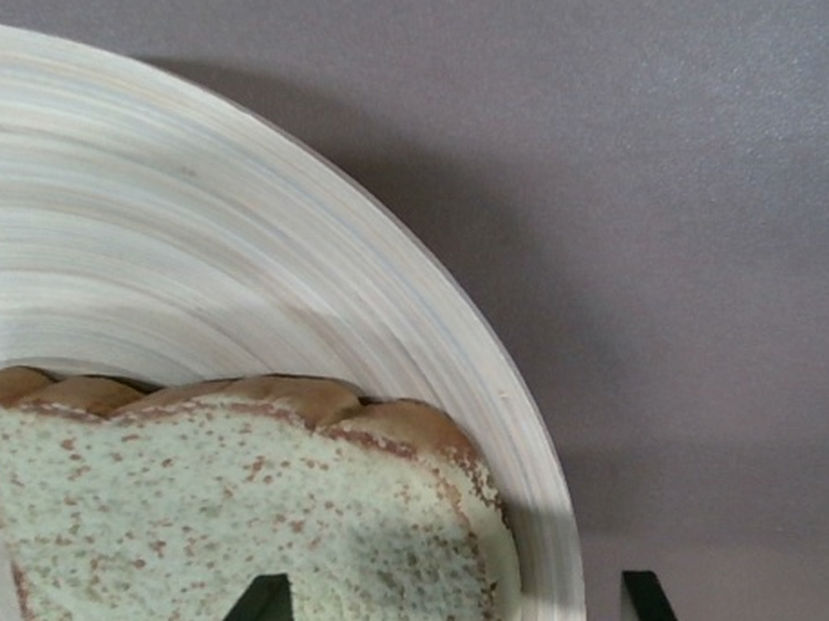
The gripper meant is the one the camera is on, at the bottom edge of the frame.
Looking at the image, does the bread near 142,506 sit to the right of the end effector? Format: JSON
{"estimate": false}
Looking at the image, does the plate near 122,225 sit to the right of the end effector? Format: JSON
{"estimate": false}
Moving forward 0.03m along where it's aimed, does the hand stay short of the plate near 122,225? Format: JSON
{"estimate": false}
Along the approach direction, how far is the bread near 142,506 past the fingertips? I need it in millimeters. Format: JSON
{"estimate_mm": 12}
